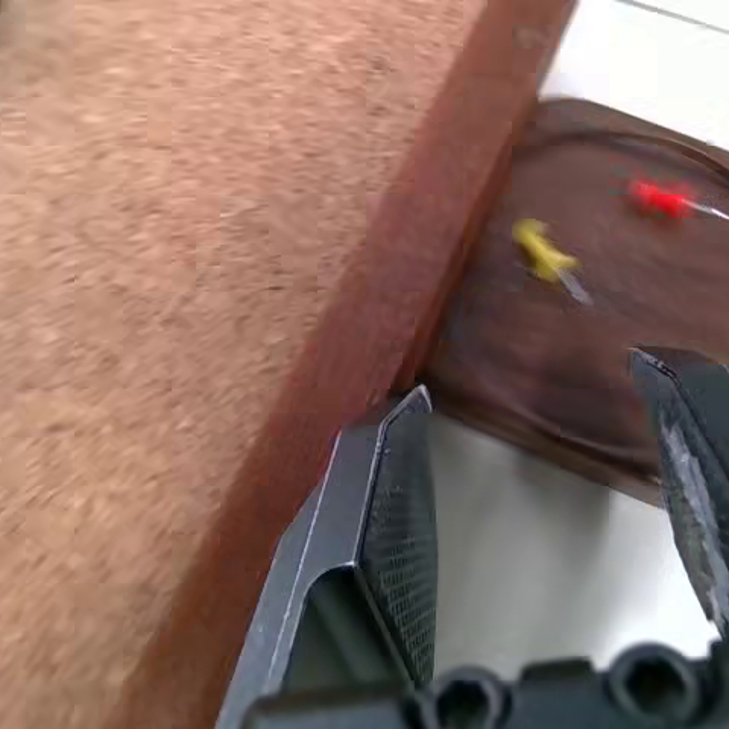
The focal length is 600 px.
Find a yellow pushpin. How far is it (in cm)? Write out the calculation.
Pixel: (552, 266)
Edge pixels: (515, 223), (589, 304)
Span in pixels = √((589 - 515)² + (304 - 223)²) = 110 px
Actual span ≈ 2.6 cm
Distance from the camera = focal length · actual span / span in pixels = 600 · 2.6 / 110 = 14.2 cm
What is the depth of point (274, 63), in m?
0.13
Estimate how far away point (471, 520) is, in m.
0.12
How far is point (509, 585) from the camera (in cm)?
11.9
